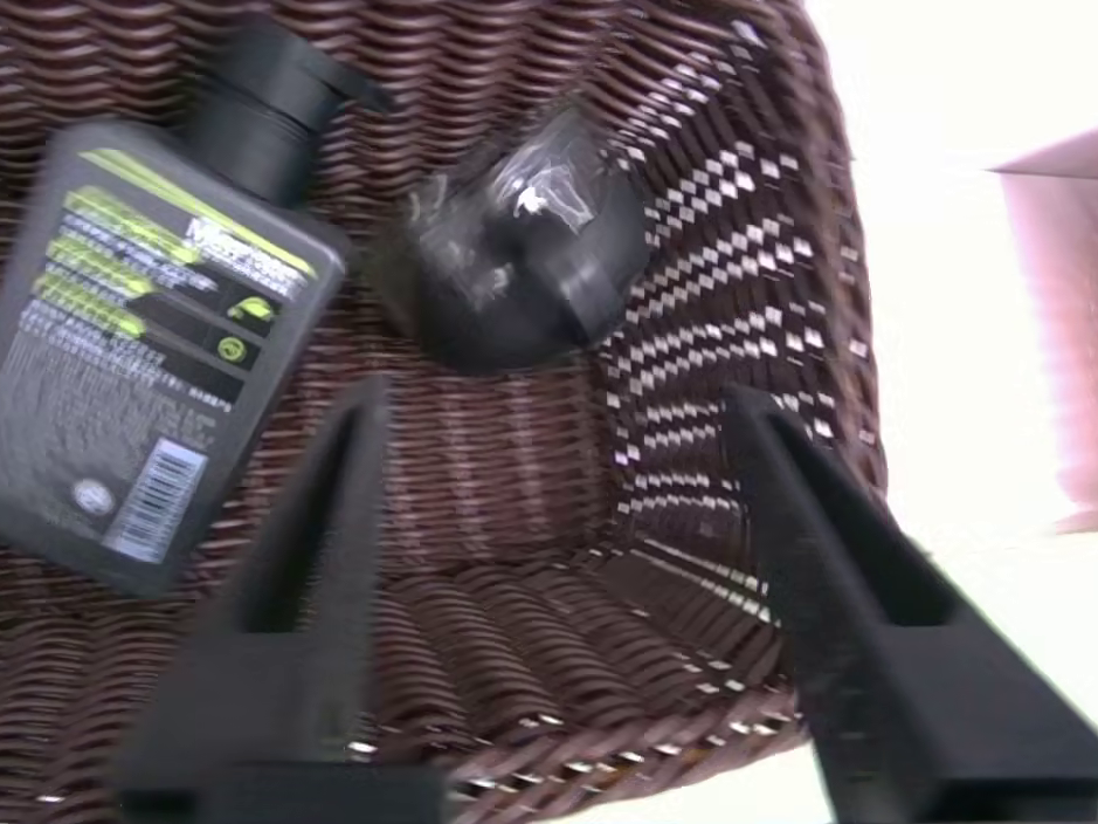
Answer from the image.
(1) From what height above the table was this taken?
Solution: Approximately 25.9 cm.
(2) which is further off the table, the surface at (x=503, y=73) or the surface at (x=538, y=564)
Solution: The surface at (x=503, y=73).
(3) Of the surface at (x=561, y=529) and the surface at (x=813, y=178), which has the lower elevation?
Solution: The surface at (x=561, y=529).
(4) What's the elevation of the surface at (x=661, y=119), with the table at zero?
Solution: Approximately 7.3 cm.
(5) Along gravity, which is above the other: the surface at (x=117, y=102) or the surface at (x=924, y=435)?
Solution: The surface at (x=117, y=102).
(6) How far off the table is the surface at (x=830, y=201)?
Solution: Approximately 10.7 cm.
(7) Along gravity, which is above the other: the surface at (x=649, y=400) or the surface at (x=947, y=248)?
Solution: The surface at (x=649, y=400).
